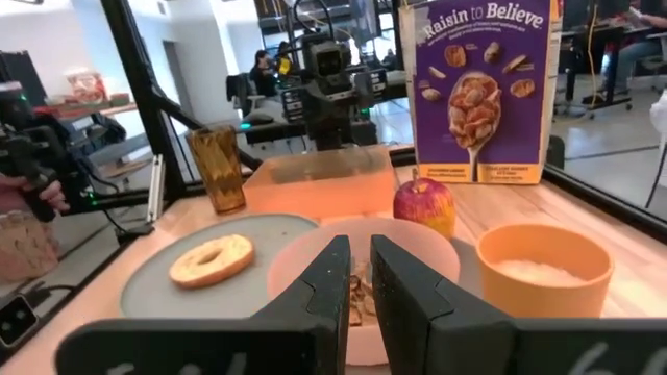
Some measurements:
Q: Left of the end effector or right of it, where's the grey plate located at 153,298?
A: Left
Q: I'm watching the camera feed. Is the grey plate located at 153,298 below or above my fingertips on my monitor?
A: Below
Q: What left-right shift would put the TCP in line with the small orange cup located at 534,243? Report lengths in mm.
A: 148mm to the right
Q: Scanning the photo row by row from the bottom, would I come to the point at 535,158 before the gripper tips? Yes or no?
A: No
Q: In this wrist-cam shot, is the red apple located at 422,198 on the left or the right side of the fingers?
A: Right
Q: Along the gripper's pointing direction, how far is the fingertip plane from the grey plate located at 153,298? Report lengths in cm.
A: 24.0cm
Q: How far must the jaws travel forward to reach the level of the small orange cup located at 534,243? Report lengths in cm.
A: 13.5cm
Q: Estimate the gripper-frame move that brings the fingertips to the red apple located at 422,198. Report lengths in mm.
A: 97mm to the right; 95mm down; 274mm forward
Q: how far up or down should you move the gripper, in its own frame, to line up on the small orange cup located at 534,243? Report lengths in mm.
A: 76mm down
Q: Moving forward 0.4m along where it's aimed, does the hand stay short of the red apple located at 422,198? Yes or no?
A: No
